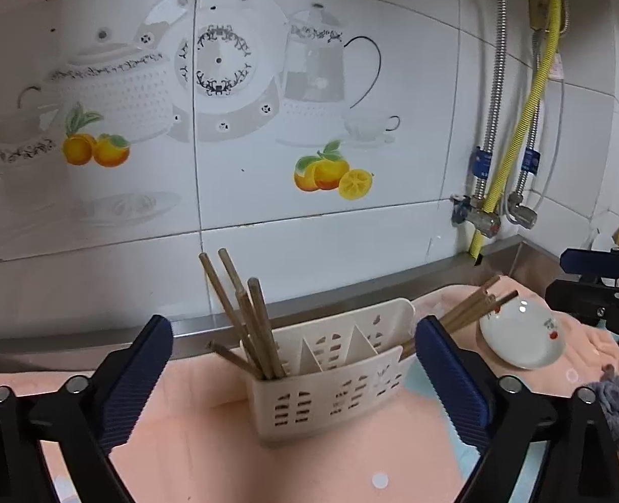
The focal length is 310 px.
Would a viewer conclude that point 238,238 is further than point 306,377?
Yes

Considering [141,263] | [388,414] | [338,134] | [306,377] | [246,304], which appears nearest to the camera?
[246,304]

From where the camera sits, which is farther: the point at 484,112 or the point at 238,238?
the point at 484,112

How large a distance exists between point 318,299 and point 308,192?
0.140 metres

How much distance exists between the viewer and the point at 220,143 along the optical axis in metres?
0.264

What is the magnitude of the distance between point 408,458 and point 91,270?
0.413 meters

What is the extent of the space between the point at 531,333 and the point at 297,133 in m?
0.539

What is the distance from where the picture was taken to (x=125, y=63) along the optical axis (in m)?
0.191

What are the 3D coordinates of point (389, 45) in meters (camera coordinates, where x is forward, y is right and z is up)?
(0.280, 0.091, 0.223)

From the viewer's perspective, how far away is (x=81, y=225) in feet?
0.781

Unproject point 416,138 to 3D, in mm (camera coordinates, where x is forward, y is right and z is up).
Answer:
(355, 134, 138)

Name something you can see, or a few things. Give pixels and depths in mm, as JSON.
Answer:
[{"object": "white slotted utensil caddy", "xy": [326, 386], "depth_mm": 272}, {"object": "small white plate", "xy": [523, 335], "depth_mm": 467}]

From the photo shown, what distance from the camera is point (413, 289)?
45.4 cm

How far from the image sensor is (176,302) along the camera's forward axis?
0.322 m

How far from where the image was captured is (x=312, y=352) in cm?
31.8

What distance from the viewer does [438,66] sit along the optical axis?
12.48 inches

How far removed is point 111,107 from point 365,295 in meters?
0.365

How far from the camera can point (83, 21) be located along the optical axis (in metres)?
0.152
